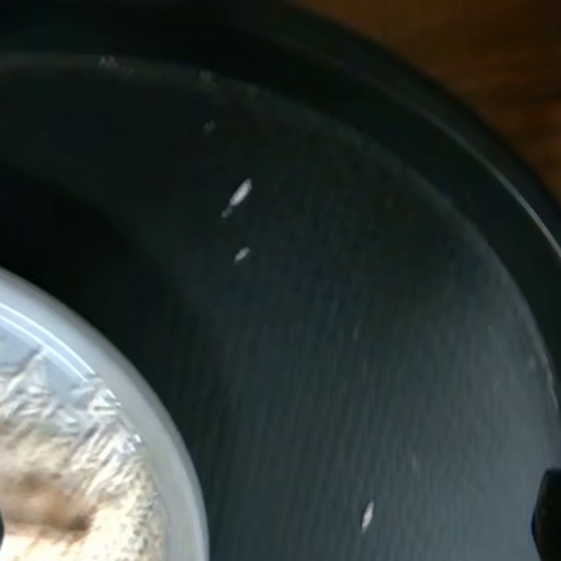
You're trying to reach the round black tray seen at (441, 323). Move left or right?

Right.

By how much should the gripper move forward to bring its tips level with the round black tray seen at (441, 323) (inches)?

~3.3 in.

